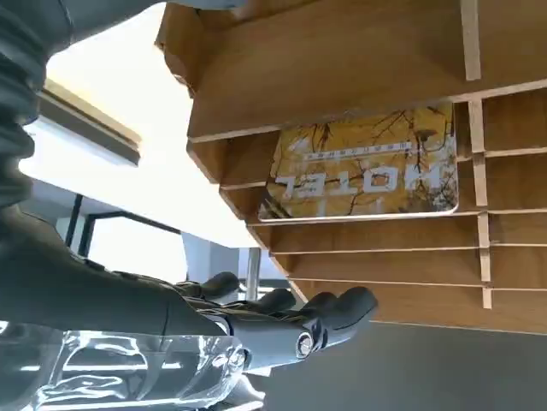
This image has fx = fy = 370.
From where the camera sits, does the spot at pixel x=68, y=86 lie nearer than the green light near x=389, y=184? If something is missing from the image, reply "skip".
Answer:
skip
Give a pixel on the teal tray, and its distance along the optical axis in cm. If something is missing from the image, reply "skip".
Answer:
skip
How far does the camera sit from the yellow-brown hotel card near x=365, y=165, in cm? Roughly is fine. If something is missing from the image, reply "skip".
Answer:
About 10 cm.
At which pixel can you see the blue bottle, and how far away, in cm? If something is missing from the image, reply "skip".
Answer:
skip
